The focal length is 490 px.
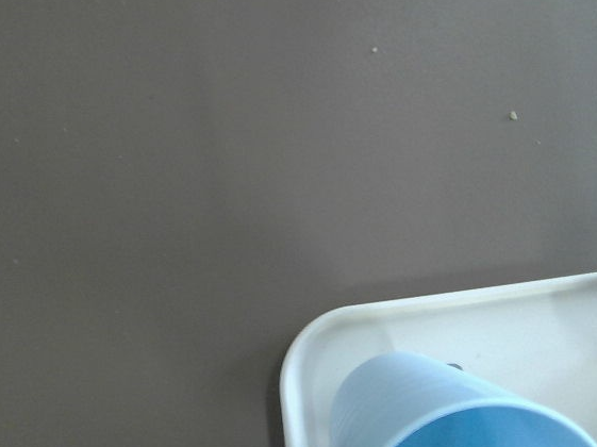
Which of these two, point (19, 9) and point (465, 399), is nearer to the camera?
point (465, 399)

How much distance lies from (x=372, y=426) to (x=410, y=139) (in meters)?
0.138

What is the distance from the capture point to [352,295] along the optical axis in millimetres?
238

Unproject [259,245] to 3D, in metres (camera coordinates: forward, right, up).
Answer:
(0.235, -0.019, -0.010)

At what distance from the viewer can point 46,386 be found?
0.219 m

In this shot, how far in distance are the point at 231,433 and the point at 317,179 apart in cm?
12.5

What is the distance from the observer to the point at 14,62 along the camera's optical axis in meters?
0.227

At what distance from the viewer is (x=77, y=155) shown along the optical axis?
22.7 cm

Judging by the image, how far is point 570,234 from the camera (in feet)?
0.834

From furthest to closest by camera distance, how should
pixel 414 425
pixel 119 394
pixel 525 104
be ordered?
pixel 525 104
pixel 119 394
pixel 414 425

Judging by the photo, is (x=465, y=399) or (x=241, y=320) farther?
(x=241, y=320)

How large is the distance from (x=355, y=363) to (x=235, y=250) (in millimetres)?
78

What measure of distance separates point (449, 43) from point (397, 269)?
0.392 feet

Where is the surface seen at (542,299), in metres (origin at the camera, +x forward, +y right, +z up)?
(0.248, 0.123, -0.038)

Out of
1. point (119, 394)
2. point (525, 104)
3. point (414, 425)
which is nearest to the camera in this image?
point (414, 425)

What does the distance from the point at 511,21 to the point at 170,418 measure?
0.854 ft

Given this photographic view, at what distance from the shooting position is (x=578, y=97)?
0.855ft

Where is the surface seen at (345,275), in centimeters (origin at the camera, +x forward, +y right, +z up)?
(23.8, 2.3, -2.5)

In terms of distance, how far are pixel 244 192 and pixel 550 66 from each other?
17.4 cm

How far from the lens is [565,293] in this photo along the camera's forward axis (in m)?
0.250

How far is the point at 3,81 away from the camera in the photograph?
8.89 inches

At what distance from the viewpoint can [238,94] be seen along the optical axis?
23.9cm

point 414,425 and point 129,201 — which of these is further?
point 129,201
